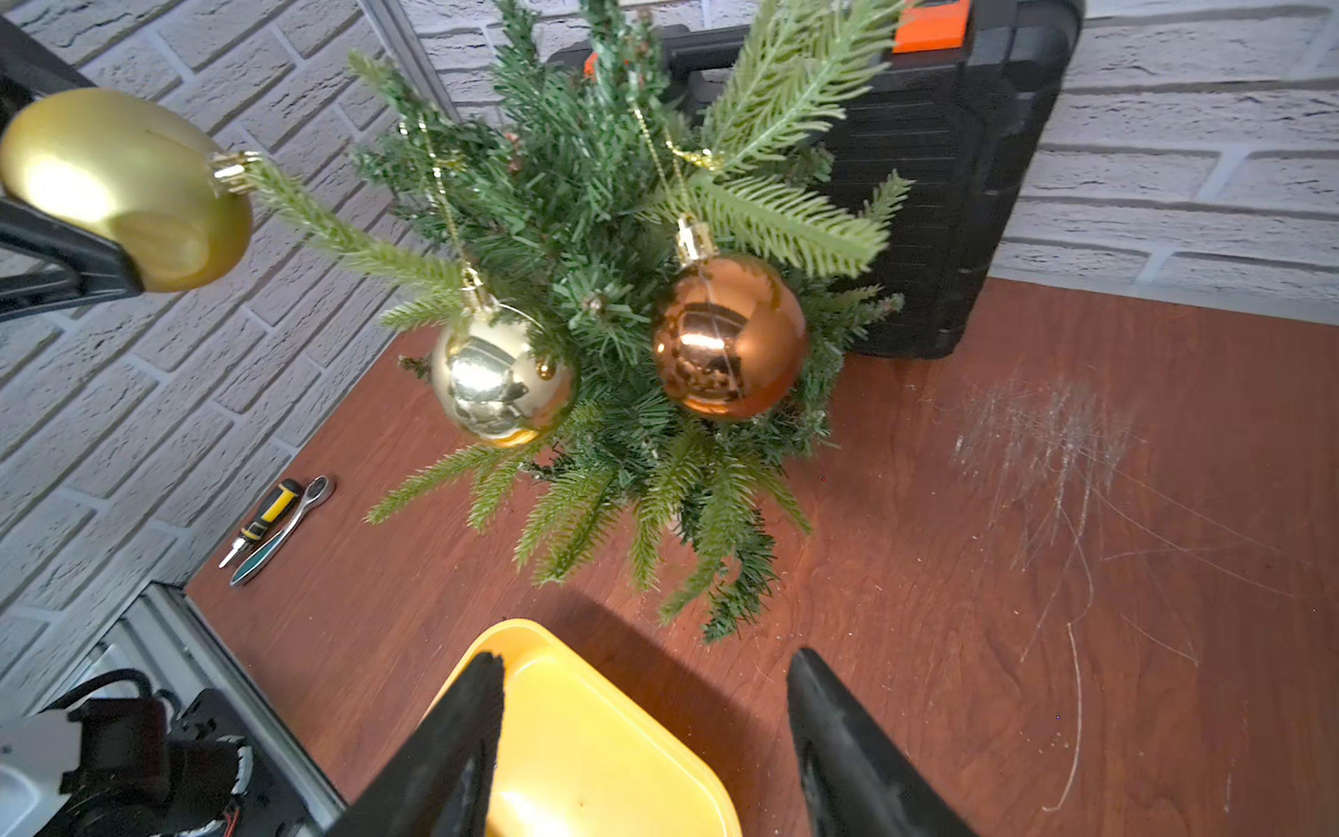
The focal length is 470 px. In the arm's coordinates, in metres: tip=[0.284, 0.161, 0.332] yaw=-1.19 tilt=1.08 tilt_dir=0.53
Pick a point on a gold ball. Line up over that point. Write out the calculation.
Gold ball: at (104, 158)
Going straight down, the gripper lands at: (762, 732)
Offset right in the picture ≈ -0.145 m
Offset up in the picture ≈ 0.122 m
Picture right, in the arm's axes = (cos(yaw), sin(yaw)) = (cos(-1.19), sin(-1.19)) = (0.372, -0.928)
Picture up, in the arm's axes = (-sin(yaw), cos(yaw)) = (0.928, 0.372)
Move = offset right × picture right + offset up × picture up = -0.145 × (0.372, -0.928) + 0.122 × (0.928, 0.372) = (0.059, 0.180) m
New position = tip + move = (0.284, 0.161) + (0.059, 0.180) = (0.343, 0.341) m
Distance to move = √(0.059² + 0.180²) = 0.189 m
Lined up before the move (within 0.02 m)? 0.189 ≥ 0.02, so no
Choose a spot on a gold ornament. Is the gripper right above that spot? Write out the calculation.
Gold ornament: at (504, 390)
Going straight down, the gripper lands at: (762, 732)
Offset right in the picture ≈ -0.061 m
Offset up in the picture ≈ 0.092 m
Picture right, in the arm's axes = (cos(yaw), sin(yaw)) = (cos(-1.19), sin(-1.19)) = (0.372, -0.928)
Picture up, in the arm's axes = (-sin(yaw), cos(yaw)) = (0.928, 0.372)
Move = offset right × picture right + offset up × picture up = -0.061 × (0.372, -0.928) + 0.092 × (0.928, 0.372) = (0.063, 0.091) m
New position = tip + move = (0.284, 0.161) + (0.063, 0.091) = (0.347, 0.252) m
Distance to move = √(0.063² + 0.091²) = 0.111 m
Lined up (within 0.02 m)? 0.111 ≥ 0.02, so no
